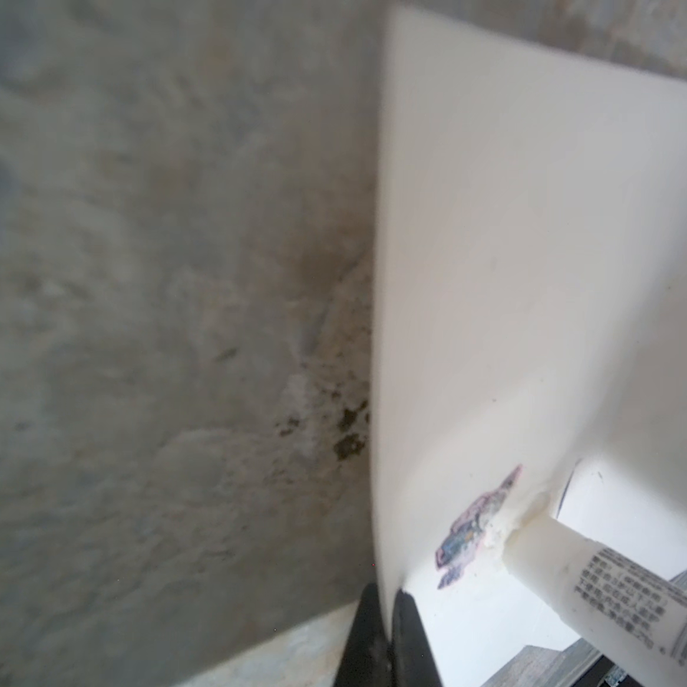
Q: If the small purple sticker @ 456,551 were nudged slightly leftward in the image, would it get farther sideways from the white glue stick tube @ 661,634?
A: Yes
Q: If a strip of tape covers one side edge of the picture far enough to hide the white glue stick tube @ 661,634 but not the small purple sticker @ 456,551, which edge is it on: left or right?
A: Right
